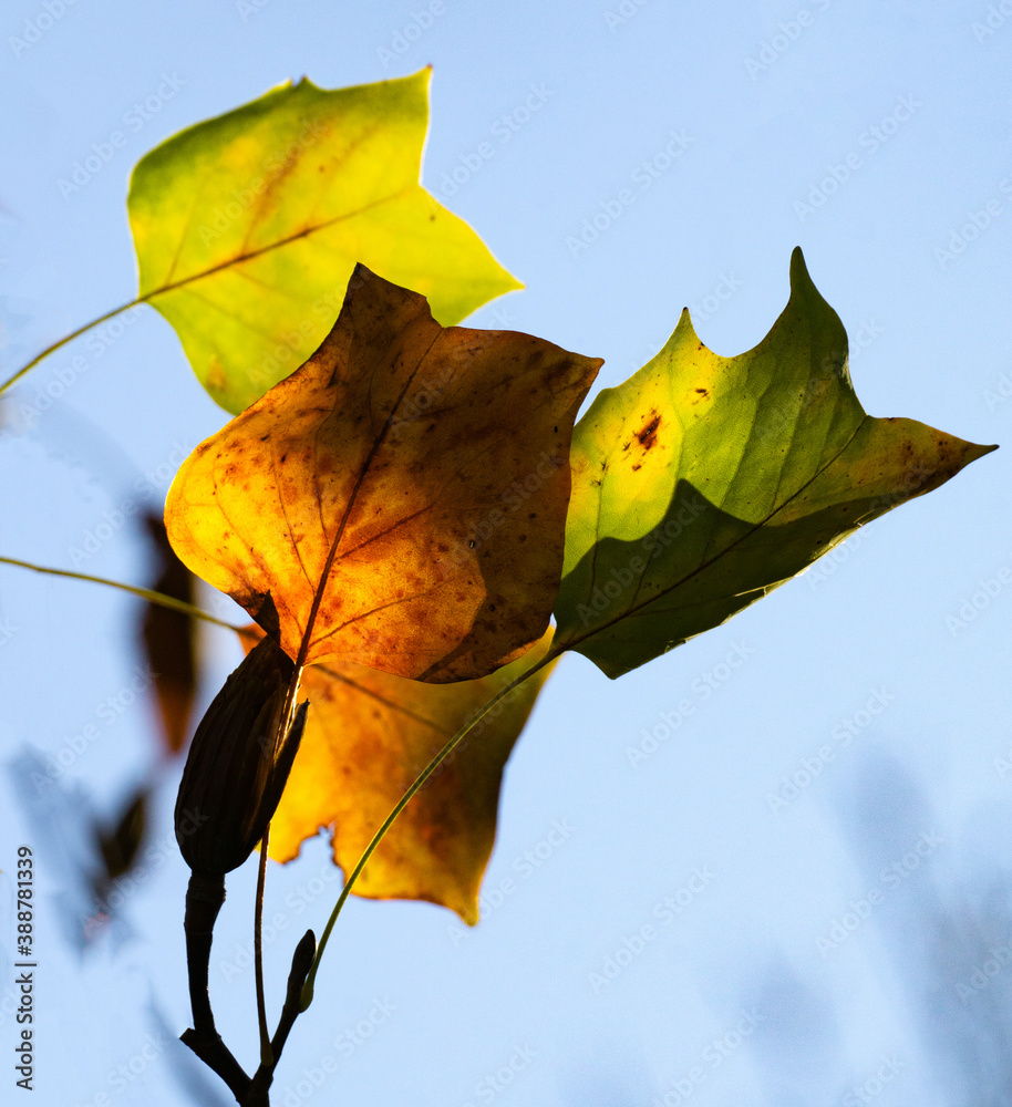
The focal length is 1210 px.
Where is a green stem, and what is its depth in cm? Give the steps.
Position in the image: (404, 804)
Opposite edges: (301, 1006), (554, 648)
Apparent size = √((554 - 301)² + (1006 - 648)²) = 438 px
Actual size ≈ 10.4 cm
Depth = focal length × actual size / apparent size = 1210 × 10.4 / 438 = 28.7 cm
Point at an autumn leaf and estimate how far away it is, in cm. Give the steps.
Position in the image: (725, 483)
Opposite edges: (556, 609), (852, 390)
Apparent size = √((852 - 556)² + (609 - 390)²) = 368 px
Actual size ≈ 8.7 cm
Depth = focal length × actual size / apparent size = 1210 × 8.7 / 368 = 28.6 cm
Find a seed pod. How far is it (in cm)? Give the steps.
Position in the image: (237, 764)
Opposite edges: (204, 872), (275, 642)
Apparent size = √((275 - 204)² + (872 - 642)²) = 241 px
Actual size ≈ 4.9 cm
Depth = focal length × actual size / apparent size = 1210 × 4.9 / 241 = 24.6 cm
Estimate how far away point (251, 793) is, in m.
0.25
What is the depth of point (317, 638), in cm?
27.3
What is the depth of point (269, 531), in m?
0.27
